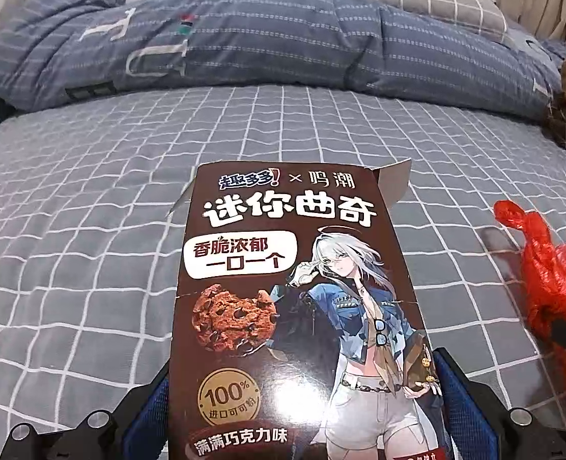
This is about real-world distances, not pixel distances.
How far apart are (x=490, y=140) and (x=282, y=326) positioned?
24.05 inches

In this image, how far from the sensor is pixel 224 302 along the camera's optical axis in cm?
10.2

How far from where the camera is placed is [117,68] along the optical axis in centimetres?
57.1

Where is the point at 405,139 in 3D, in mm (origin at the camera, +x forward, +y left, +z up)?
(453, -188, 147)

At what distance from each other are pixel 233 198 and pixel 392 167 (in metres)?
0.10

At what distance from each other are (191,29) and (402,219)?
564mm

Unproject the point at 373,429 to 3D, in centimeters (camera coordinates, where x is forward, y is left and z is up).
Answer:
(7.4, -2.6, -5.7)

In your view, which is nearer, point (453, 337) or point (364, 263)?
point (364, 263)

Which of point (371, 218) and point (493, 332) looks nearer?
point (371, 218)

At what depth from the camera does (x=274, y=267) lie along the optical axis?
11.2cm

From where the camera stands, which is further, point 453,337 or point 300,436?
point 453,337

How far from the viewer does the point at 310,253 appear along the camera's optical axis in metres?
0.12

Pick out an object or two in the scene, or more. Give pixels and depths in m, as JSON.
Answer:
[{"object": "brown cookie box", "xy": [301, 325], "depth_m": 0.097}, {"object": "crumpled red plastic bag", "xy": [550, 274], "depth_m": 0.169}, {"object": "bed", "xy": [56, 244], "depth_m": 0.247}]

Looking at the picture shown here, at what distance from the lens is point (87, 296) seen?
0.20m

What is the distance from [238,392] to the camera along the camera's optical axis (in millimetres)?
82

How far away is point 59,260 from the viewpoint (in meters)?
0.23

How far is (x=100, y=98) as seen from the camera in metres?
0.63

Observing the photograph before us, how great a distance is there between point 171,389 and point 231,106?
51.6cm
